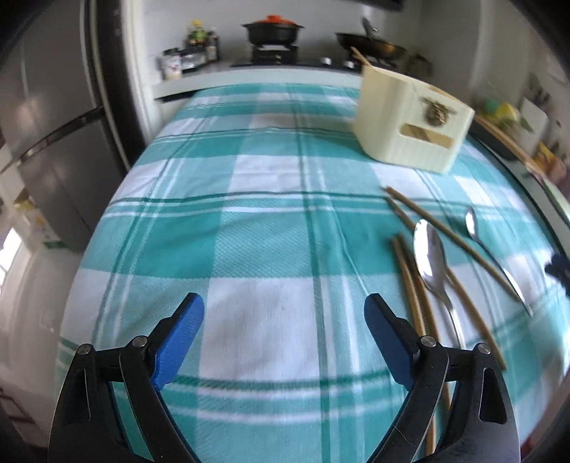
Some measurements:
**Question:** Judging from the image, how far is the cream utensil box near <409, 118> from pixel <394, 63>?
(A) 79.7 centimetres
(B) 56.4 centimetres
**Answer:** (A)

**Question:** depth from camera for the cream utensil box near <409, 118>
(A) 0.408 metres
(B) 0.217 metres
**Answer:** (B)

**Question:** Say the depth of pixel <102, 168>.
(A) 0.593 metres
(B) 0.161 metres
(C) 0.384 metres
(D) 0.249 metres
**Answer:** (A)

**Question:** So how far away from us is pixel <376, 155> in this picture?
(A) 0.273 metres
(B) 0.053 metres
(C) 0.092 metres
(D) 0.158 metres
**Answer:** (A)

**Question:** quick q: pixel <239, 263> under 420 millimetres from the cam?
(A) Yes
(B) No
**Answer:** (A)

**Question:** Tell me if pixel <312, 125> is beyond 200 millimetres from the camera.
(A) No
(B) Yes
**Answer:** (B)

